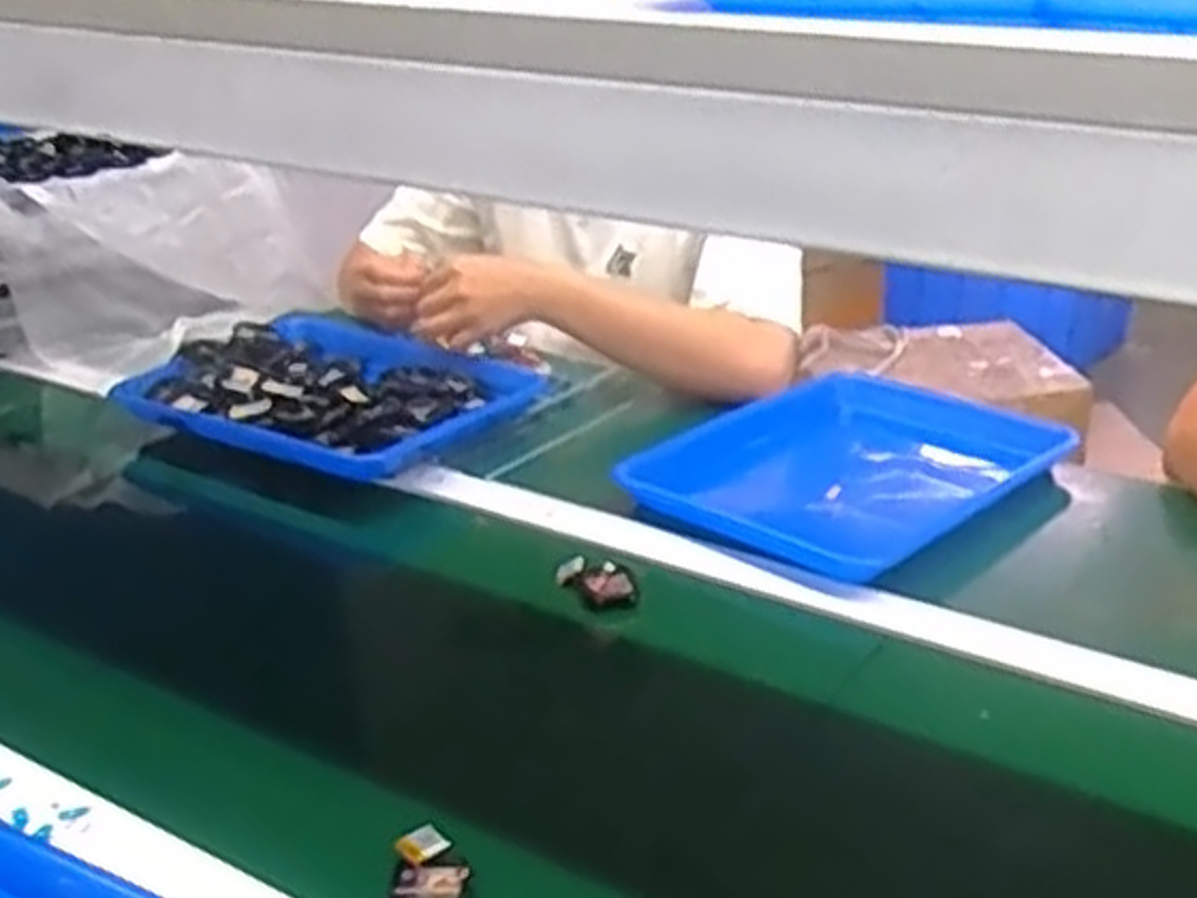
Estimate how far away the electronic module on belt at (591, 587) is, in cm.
95.1
